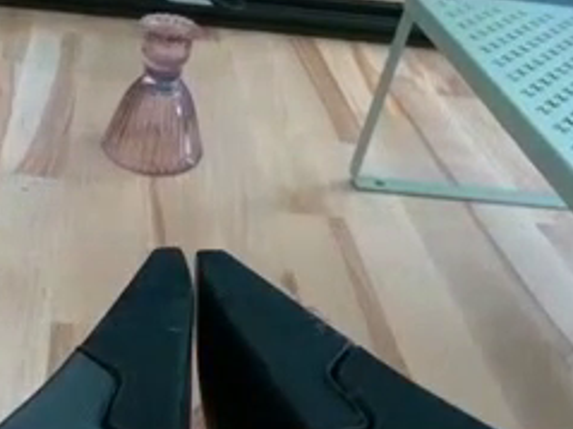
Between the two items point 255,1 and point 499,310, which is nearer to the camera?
point 499,310

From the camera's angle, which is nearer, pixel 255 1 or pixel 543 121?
pixel 543 121

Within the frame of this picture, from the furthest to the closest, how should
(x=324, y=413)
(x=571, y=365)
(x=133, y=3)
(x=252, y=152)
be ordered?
(x=133, y=3) → (x=252, y=152) → (x=571, y=365) → (x=324, y=413)

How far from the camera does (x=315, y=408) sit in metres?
0.07

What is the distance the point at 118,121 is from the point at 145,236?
100 millimetres

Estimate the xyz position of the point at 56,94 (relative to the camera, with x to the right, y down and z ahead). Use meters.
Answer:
(-0.170, -0.088, 0.557)

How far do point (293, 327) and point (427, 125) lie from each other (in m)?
0.57

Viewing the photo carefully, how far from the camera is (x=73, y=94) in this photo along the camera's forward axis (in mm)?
562

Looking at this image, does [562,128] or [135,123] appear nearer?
[562,128]

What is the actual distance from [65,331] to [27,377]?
34 mm

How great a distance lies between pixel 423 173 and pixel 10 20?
370mm

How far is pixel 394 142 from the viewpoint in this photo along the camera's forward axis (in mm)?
604

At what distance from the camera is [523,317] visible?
0.47m

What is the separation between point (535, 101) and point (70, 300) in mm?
238

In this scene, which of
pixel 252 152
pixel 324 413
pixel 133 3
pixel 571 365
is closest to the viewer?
pixel 324 413

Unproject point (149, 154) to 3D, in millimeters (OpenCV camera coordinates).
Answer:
(-89, -39, 501)

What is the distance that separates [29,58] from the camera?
0.60 m

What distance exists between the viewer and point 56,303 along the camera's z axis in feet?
1.27

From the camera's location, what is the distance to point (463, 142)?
628 millimetres

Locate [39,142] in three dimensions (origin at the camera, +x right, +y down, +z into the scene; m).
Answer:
(-0.164, -0.047, 0.500)

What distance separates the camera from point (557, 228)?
55.2 cm

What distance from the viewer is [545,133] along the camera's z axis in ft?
1.12

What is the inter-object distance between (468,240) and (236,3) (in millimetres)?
349
